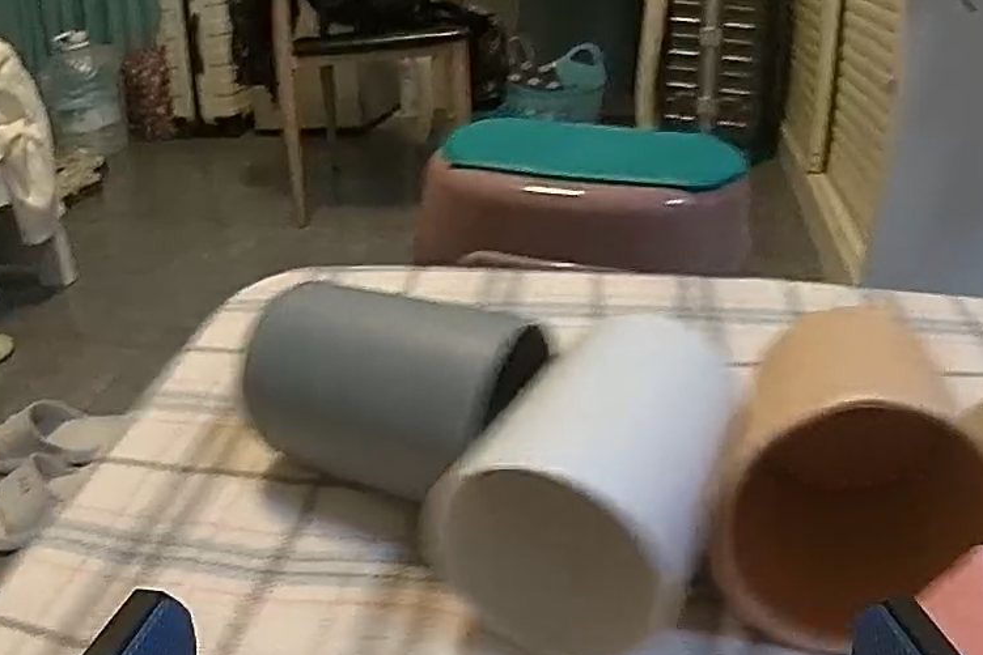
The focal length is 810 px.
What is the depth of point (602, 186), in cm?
72.3
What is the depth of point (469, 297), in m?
0.42
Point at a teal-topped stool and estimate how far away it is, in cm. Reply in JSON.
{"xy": [627, 199], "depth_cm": 71.1}
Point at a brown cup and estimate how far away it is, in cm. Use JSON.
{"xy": [852, 489], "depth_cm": 27.5}
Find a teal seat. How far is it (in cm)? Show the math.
Position in the image: (503, 147)
Opposite edges: (446, 142), (746, 166)
Span in the image = √((746 - 446)² + (166 - 142)²) = 301 px
Real span ≈ 30.9 cm
Depth = focal length × real span / span in the image = 810 × 30.9 / 301 = 83.2 cm
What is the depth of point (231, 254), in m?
1.76
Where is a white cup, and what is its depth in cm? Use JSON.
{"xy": [568, 524], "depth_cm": 19.9}
